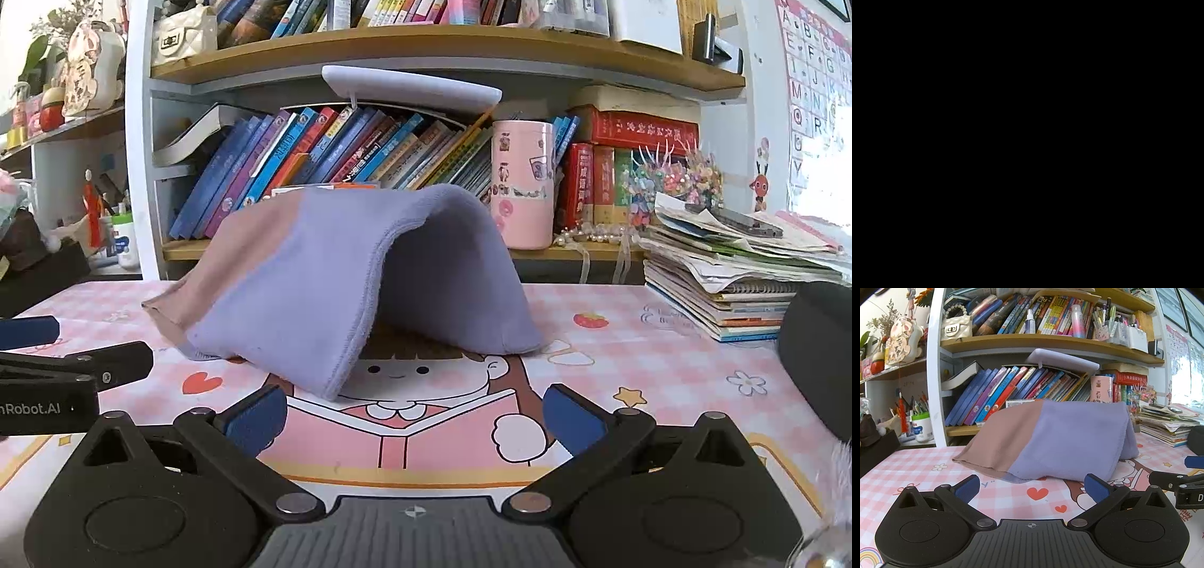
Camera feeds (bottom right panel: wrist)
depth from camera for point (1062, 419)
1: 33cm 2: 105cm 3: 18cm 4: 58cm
1: 33cm

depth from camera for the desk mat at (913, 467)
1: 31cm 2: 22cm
1: 31cm

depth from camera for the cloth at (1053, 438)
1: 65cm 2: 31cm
2: 31cm

